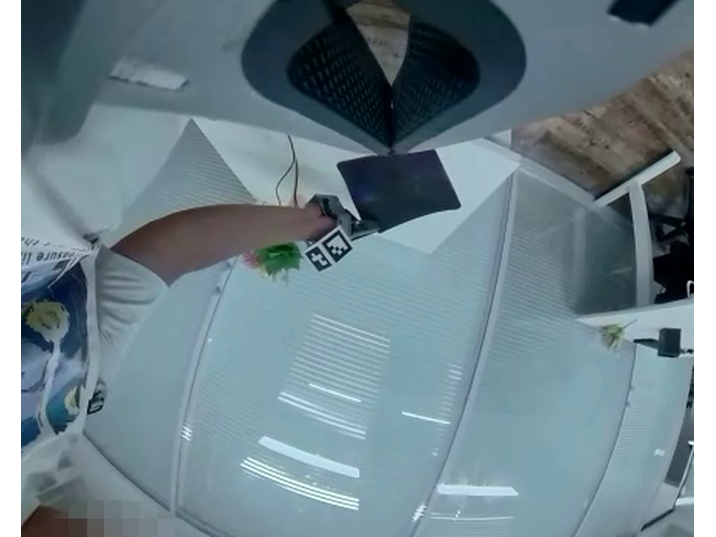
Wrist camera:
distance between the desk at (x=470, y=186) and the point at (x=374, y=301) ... 60.2cm.
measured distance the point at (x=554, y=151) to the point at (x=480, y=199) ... 103.1cm.
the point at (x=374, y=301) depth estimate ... 93.9cm.
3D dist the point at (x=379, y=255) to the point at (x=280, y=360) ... 60.5cm.
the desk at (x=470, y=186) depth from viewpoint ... 46.6cm.
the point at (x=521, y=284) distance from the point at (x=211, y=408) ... 152.1cm.
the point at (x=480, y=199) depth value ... 49.3cm.
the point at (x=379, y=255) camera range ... 98.0cm.
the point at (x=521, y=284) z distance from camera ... 91.8cm.
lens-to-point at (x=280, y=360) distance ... 90.0cm.
